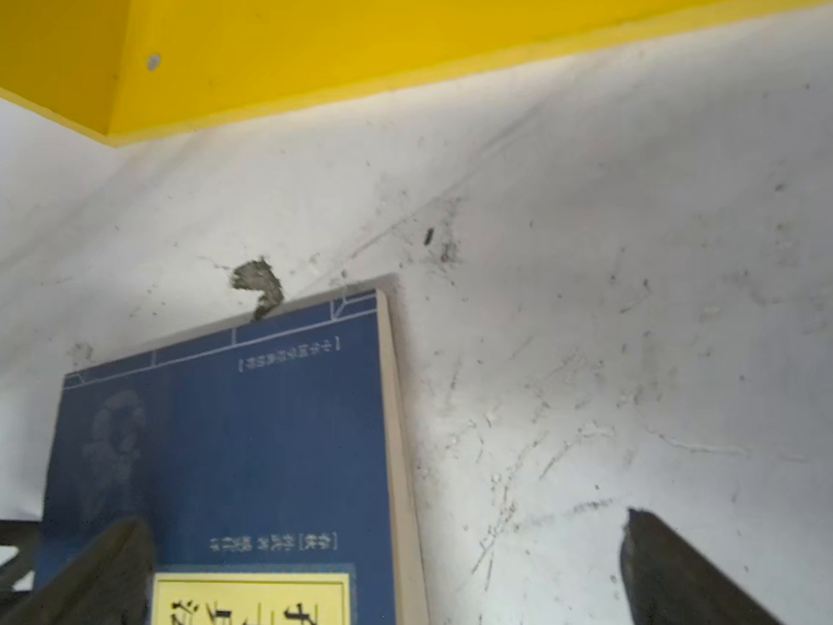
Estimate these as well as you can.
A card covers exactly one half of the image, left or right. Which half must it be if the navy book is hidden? left
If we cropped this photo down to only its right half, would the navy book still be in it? no
